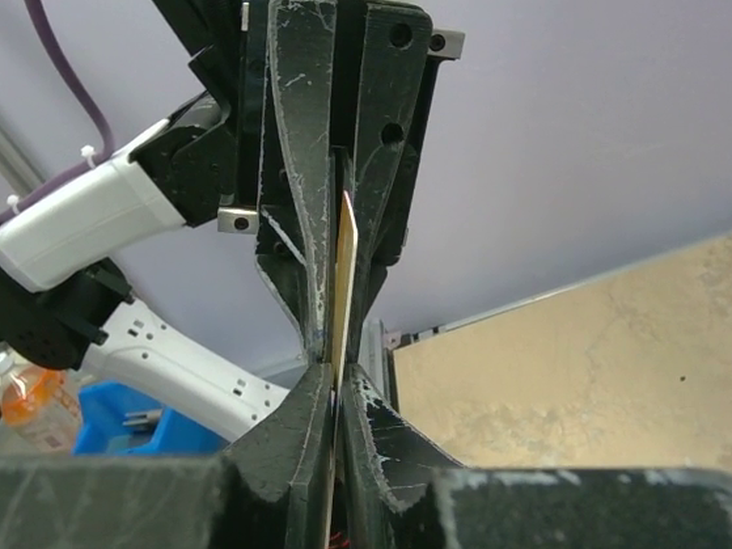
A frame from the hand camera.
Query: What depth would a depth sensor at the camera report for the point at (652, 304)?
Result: About 667 millimeters.
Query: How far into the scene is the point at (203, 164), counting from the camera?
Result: Its depth is about 313 millimeters.
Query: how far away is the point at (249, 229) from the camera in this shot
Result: Estimated at 231 millimeters.
